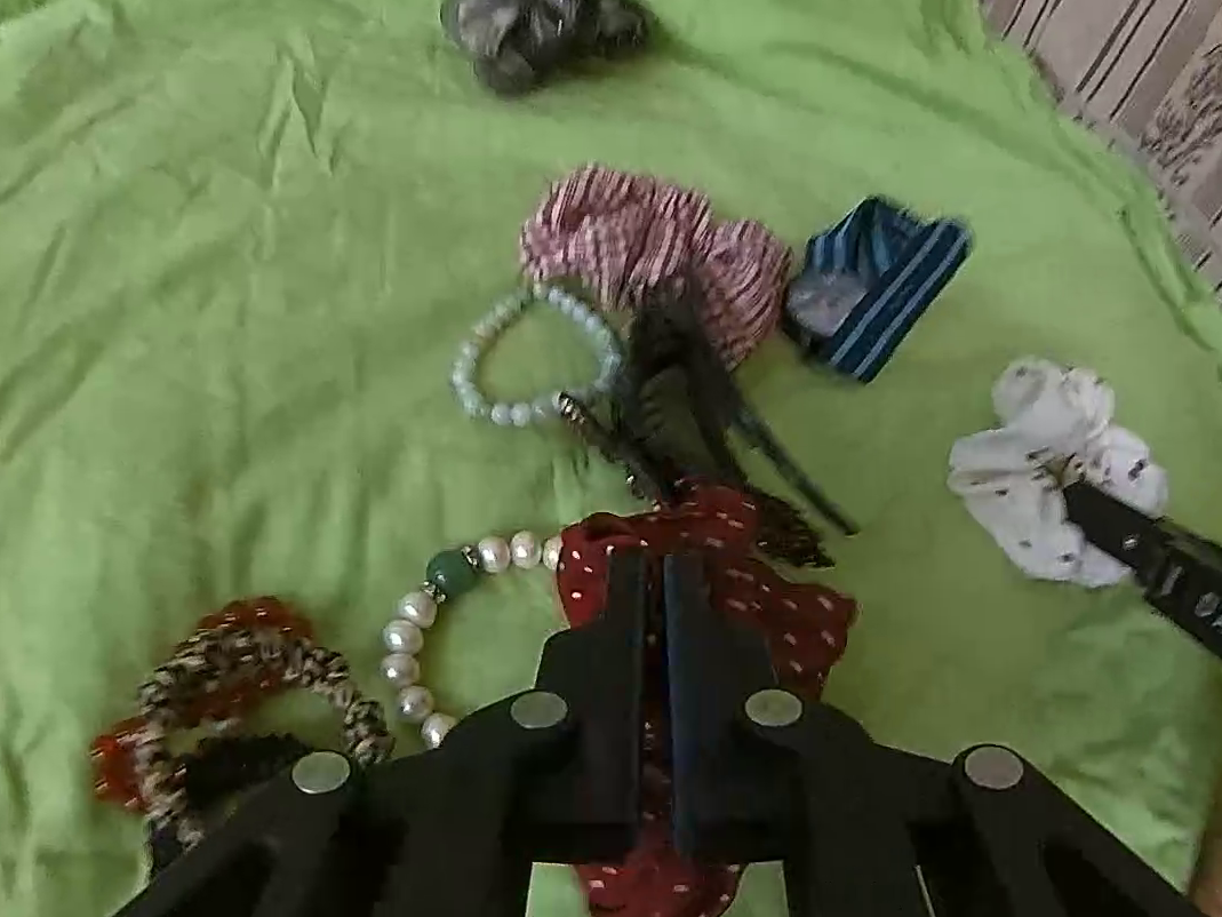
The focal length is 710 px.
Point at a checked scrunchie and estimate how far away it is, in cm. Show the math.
Location: (652, 253)
Endpoints: (531, 215), (782, 302)
Span in the image = √((782 - 531)² + (302 - 215)²) = 266 px
Real span ≈ 8.9 cm
Distance from the camera = focal length × real span / span in the image = 710 × 8.9 / 266 = 23.8 cm
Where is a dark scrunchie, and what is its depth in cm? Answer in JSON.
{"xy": [537, 18], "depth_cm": 29.3}
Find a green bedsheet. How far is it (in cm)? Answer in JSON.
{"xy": [149, 138], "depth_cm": 21.6}
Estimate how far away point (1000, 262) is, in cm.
32.6
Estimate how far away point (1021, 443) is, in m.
0.21
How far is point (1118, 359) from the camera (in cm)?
31.0
